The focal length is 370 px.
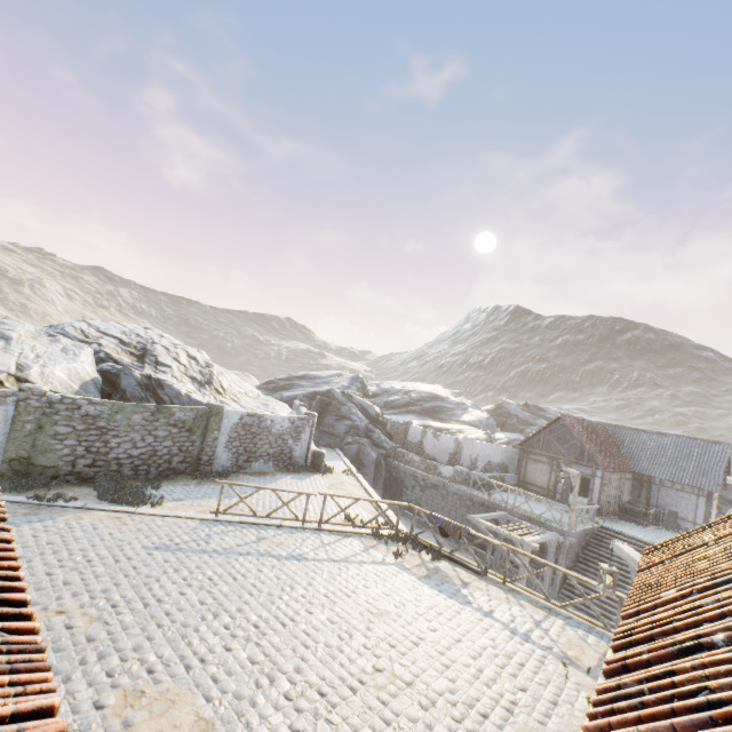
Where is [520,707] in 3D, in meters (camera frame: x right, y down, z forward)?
(2.83, 6.22, 6.67)

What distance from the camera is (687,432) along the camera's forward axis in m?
68.8

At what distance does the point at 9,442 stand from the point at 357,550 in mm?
11616

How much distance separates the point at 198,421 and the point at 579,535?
20.1 m

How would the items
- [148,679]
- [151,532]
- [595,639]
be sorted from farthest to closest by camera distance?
[151,532]
[595,639]
[148,679]

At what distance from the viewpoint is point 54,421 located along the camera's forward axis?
12.4 metres

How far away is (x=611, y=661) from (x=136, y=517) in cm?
1228

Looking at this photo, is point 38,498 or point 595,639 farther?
point 38,498

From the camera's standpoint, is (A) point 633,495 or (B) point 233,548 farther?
(A) point 633,495

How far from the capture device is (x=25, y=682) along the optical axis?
2.12 metres

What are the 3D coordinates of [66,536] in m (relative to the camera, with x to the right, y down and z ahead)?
(-7.71, 4.41, 9.43)

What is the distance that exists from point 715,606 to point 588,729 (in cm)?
196

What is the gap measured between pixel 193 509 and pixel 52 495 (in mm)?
4237

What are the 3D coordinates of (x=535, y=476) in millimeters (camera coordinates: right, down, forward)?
(12160, 7902, 26203)

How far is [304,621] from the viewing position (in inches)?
311

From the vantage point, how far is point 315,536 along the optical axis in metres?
12.2

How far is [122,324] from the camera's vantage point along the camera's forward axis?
2609 centimetres

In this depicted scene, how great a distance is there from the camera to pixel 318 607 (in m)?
8.47

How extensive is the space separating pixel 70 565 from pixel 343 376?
107 ft

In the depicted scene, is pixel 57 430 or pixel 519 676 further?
pixel 57 430

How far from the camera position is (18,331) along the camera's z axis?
49.3 feet

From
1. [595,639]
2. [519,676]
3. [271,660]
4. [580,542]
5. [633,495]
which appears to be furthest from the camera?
[633,495]

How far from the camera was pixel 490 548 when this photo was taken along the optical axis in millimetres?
11758
